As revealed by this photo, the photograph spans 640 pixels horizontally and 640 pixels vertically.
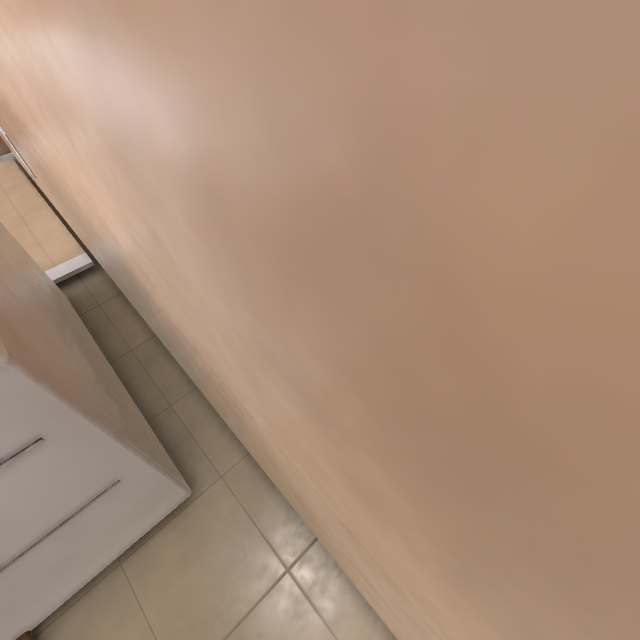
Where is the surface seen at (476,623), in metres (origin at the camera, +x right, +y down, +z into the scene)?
(0.095, 0.185, 0.214)

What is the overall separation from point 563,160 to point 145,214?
28.2 centimetres

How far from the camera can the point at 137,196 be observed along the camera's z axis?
255 mm

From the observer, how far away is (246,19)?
0.08 meters

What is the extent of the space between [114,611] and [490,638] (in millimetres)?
988

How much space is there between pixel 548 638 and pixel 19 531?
0.79 m

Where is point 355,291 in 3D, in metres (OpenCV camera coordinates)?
(0.011, -0.009, 0.106)

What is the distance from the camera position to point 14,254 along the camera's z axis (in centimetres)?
97.4

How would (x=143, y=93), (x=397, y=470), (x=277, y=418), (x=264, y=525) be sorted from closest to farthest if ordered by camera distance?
(x=143, y=93)
(x=397, y=470)
(x=277, y=418)
(x=264, y=525)

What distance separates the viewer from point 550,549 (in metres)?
0.10

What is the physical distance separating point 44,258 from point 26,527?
134.2cm

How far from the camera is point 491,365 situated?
0.263 feet

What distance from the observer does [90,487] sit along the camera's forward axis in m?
0.66

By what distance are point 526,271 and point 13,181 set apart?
2687 millimetres

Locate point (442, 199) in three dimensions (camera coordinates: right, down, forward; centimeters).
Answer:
(2.3, -2.2, 6.6)

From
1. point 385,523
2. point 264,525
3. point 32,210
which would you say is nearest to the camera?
point 385,523

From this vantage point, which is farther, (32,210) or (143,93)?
(32,210)

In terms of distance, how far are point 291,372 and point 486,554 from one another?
125mm

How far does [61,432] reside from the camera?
1.764 feet

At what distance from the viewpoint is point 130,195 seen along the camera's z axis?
0.888 feet

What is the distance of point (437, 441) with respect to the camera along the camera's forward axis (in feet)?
0.40

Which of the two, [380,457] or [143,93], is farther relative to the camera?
[380,457]

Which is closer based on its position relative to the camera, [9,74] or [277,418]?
[277,418]
